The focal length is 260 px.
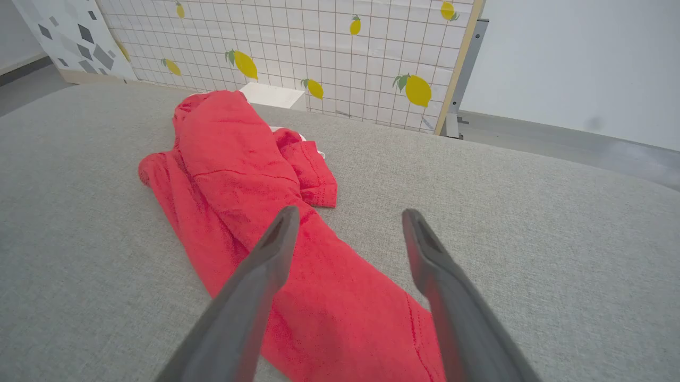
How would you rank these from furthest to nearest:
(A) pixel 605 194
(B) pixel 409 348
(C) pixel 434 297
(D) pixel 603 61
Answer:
(D) pixel 603 61 > (A) pixel 605 194 > (B) pixel 409 348 > (C) pixel 434 297

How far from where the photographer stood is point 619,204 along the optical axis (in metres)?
0.272

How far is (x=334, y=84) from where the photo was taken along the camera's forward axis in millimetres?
842

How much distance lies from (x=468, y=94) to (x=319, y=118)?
0.749m

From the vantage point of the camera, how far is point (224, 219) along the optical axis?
21.0 centimetres

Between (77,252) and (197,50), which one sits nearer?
(77,252)

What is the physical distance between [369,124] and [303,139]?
0.120 meters

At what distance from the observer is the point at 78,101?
40.7 cm

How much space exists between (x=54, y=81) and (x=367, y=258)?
197.6 centimetres

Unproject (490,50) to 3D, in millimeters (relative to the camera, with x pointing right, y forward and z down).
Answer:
(466, 803, -436)

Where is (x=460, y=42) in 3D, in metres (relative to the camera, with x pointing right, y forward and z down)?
(0.305, 0.659, -0.378)

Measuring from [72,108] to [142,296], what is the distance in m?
0.391

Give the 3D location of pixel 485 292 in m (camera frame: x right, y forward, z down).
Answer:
(0.108, 0.196, 0.076)

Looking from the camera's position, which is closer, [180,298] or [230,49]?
[180,298]

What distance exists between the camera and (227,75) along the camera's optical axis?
3.078ft

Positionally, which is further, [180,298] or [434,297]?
[180,298]

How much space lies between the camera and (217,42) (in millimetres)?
858

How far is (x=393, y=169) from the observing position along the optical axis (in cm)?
29.4

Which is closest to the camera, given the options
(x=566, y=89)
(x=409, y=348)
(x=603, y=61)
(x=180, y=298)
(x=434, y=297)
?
(x=434, y=297)

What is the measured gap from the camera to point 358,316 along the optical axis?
0.161 m

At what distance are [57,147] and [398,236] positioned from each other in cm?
42.2

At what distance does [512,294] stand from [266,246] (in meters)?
0.197

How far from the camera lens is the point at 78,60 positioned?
111.1 cm
